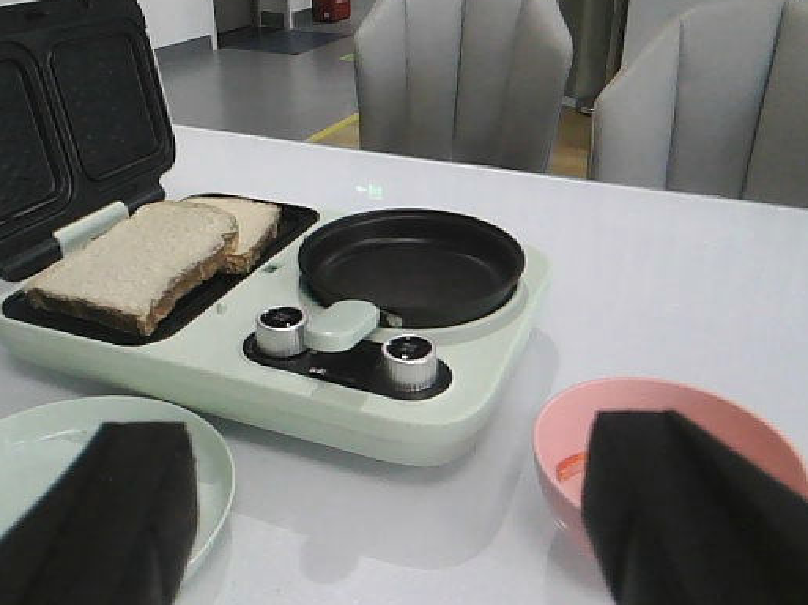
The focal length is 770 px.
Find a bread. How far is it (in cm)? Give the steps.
Position in the image: (126, 279)
Opposite edges: (75, 316), (231, 215)
Apparent size = sqrt((231 - 75)^2 + (316 - 215)^2) = 186 px
Actual size: about 13.4 cm
Depth = focal length * actual size / apparent size = 770 * 13.4 / 186 = 55.5 cm
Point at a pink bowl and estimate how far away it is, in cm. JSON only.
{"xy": [563, 424], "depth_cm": 43.6}
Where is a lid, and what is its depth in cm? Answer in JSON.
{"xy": [21, 117], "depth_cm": 57.7}
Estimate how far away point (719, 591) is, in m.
0.071
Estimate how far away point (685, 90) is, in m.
1.269
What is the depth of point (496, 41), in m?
1.775
